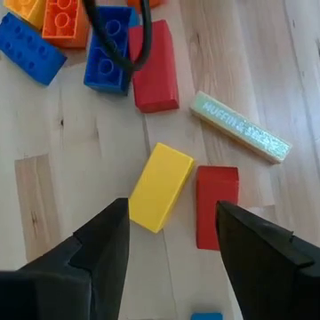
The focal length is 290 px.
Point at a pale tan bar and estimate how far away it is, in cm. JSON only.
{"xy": [240, 129], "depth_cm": 19.8}
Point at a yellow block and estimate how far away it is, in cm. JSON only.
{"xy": [160, 187], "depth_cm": 20.5}
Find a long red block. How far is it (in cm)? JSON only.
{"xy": [153, 66], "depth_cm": 20.9}
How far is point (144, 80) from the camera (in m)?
0.211
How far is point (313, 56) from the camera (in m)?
0.209
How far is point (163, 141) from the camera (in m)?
0.236
